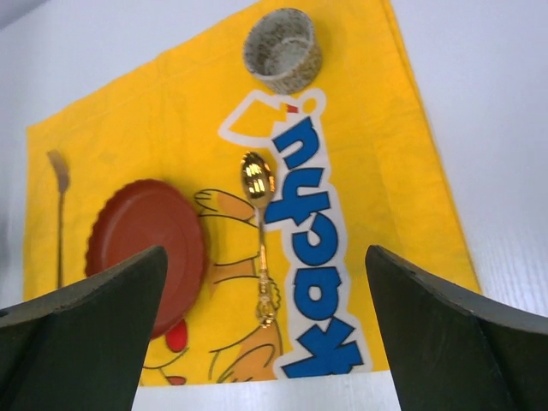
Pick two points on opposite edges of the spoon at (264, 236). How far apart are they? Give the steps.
True size ≈ 15.8 cm
Edge pixels: (255, 153), (273, 320)
Size in pixels = √((273 - 255)² + (320 - 153)²) = 168 px
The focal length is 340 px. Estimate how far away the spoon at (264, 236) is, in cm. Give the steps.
Distance = focal length × true size / size in pixels = 340 × 15.8 / 168 = 32.0 cm
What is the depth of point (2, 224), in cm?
52.1
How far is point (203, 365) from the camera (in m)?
0.329
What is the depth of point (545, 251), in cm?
23.1
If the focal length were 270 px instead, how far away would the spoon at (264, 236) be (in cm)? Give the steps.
Distance = focal length × true size / size in pixels = 270 × 15.8 / 168 = 25.4 cm
